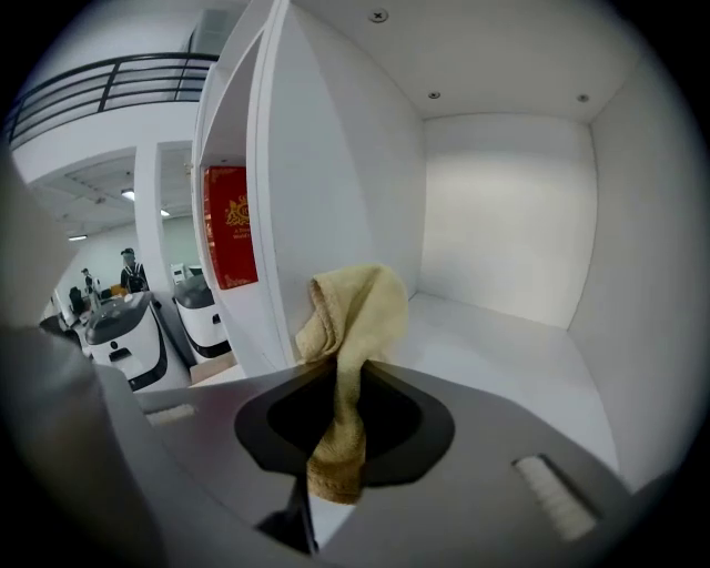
Q: Is the point at x=302, y=292 nearer than 7 in to the camera or not? (yes/no)
A: Yes
Q: In three-dimensional space, how far apart are the point at x=280, y=198 and the point at x=311, y=305, in inches? Roughly is fine. Just the number.
A: 3
Q: Which is closest to the camera between the point at x=391, y=377 and the point at x=371, y=124?
A: point at x=391, y=377
Q: I'd like to know which is nearer the camera: the point at x=231, y=355 or the point at x=345, y=242.
A: point at x=345, y=242
Q: The point at x=280, y=198 further away than the point at x=311, y=305? (yes/no)
A: No
